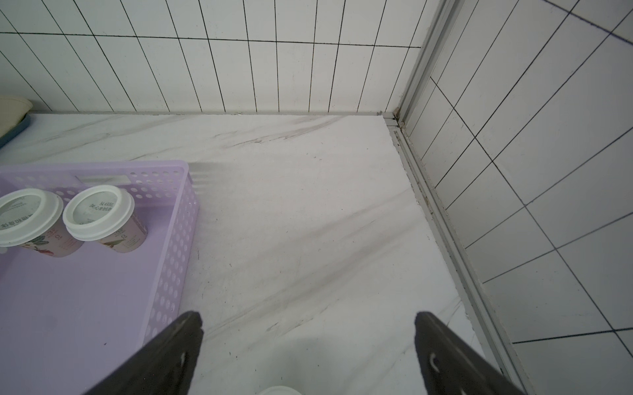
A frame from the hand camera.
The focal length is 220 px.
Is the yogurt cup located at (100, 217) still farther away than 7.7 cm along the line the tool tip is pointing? yes
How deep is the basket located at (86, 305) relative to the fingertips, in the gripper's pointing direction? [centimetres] 13 cm
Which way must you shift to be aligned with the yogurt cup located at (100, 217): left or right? left
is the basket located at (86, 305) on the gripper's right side no
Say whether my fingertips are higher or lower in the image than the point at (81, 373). higher
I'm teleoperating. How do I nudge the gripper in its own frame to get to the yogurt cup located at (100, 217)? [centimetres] 27 cm to the left / 6 cm down / 18 cm forward
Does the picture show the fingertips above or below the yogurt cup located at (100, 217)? below
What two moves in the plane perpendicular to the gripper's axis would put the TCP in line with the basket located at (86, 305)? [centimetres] 28 cm to the left / 15 cm down
